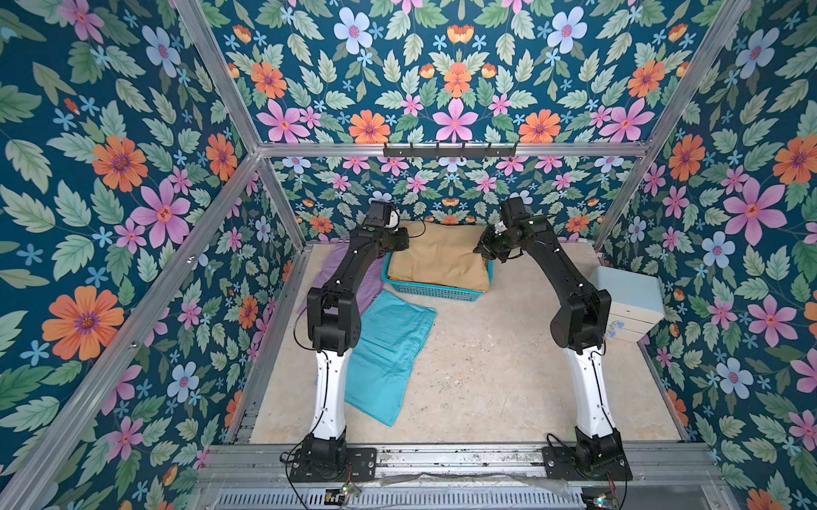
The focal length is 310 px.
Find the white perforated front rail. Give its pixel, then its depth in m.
(416, 498), 0.713 m
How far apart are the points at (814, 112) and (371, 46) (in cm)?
89.6
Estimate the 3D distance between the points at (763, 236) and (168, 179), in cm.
126.3
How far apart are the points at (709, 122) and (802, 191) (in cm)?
28.8
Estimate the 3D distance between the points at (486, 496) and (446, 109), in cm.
98.7
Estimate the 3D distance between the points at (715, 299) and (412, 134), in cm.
90.8
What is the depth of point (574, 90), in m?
0.837
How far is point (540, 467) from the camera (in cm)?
75.4
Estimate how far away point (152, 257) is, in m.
0.633
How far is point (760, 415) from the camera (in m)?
0.657
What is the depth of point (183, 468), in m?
0.706
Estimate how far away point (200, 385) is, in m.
0.764
